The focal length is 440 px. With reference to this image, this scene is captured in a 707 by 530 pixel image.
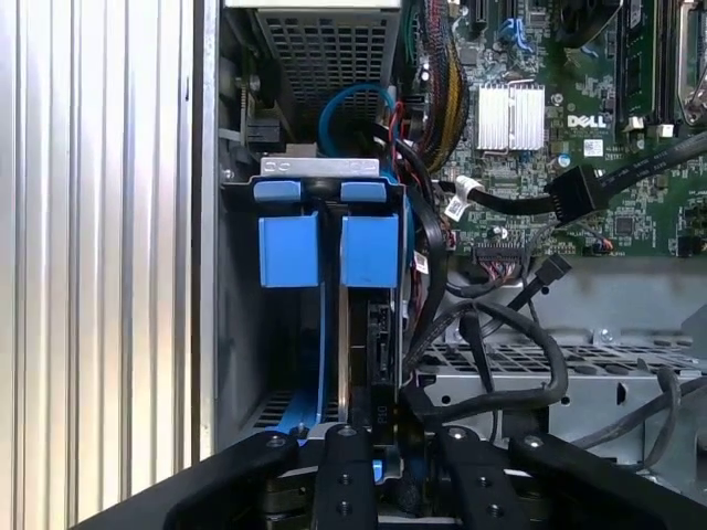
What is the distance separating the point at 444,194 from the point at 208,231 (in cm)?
18.5

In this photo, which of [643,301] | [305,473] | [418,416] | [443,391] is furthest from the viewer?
[643,301]

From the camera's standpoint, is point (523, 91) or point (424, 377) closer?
point (424, 377)

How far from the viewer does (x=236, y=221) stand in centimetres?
17.6

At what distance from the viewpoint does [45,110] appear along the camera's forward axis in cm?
31.8

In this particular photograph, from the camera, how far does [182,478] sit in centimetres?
9.2

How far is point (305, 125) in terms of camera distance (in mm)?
256

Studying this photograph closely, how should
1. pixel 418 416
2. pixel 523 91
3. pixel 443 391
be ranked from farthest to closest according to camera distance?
pixel 523 91 → pixel 443 391 → pixel 418 416

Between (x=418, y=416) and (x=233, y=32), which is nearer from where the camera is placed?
(x=418, y=416)

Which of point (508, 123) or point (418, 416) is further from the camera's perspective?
point (508, 123)

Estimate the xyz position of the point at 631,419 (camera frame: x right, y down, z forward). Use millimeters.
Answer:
(132, 71, 206)

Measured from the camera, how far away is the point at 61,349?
0.319 m

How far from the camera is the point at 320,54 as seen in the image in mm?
183

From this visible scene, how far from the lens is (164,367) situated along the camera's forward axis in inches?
12.59

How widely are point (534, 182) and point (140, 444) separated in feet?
1.111

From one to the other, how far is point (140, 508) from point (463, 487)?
0.203ft

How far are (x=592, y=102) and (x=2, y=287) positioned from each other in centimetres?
44.2

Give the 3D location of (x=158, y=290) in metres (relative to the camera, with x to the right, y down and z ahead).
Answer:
(-0.144, 0.016, 0.319)

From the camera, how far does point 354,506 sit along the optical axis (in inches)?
3.11

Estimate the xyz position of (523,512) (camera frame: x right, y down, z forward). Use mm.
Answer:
(30, 43, 77)

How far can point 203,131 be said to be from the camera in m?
0.149

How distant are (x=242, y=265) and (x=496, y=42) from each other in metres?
0.234

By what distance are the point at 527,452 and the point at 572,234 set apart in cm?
23.2
